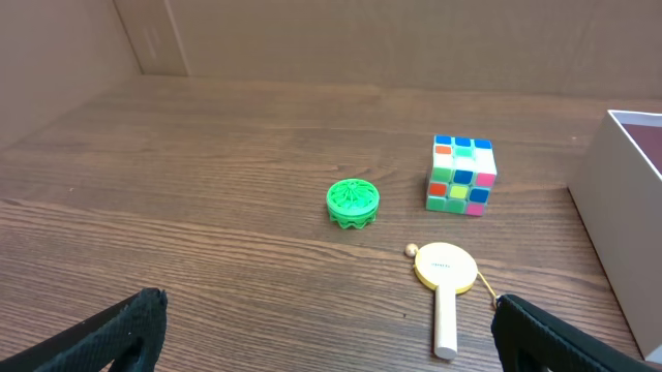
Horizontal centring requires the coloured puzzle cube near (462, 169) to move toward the left.
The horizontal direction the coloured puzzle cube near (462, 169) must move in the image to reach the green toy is left.
